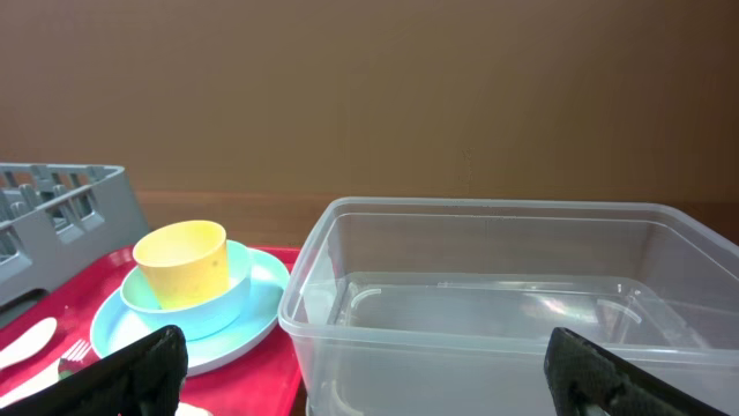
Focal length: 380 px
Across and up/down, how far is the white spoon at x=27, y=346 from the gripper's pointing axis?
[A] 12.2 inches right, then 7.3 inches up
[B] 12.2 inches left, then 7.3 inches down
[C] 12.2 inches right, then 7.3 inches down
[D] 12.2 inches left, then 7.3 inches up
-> B
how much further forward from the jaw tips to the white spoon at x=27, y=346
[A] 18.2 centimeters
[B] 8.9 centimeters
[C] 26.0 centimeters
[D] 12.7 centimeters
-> A
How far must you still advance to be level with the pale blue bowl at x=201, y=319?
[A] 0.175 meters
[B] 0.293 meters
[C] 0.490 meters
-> A
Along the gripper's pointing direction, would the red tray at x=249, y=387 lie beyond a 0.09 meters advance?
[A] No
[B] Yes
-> B
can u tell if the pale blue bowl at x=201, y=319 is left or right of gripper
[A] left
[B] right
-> A
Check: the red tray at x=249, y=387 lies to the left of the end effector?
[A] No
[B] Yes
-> B
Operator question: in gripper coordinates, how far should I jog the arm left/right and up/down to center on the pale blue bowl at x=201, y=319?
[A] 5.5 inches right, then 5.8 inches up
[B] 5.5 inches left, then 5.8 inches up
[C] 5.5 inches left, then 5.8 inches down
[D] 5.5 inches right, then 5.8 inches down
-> C
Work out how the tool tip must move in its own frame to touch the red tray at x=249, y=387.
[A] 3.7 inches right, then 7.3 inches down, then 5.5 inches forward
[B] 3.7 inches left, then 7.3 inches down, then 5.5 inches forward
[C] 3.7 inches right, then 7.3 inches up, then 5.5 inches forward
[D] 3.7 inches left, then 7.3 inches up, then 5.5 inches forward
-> B
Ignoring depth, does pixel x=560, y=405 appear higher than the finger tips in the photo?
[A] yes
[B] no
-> B
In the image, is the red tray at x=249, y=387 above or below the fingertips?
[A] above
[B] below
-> B
